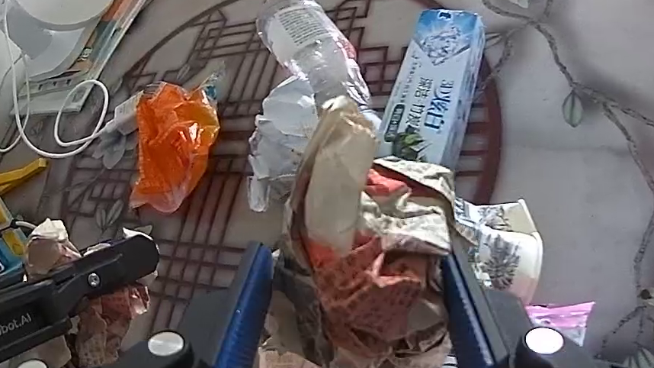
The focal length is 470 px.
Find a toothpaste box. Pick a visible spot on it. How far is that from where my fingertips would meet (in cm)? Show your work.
Where the fingertips would meet: at (358, 264), depth ≈ 12.9 cm
Toothpaste box: at (427, 108), depth ≈ 30.4 cm
Forward = object depth - fingertip depth = 30.4 - 12.9 = 17.5 cm
Right of the fingertips ≈ 4.7 cm
Down from the fingertips ≈ -5.3 cm
Total distance = √(forward² + right² + down²) = √(17.5² + 4.7² + (-5.3)²) = 18.9 cm
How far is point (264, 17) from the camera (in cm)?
38.8
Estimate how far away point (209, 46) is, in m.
0.486
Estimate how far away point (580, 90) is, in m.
0.319
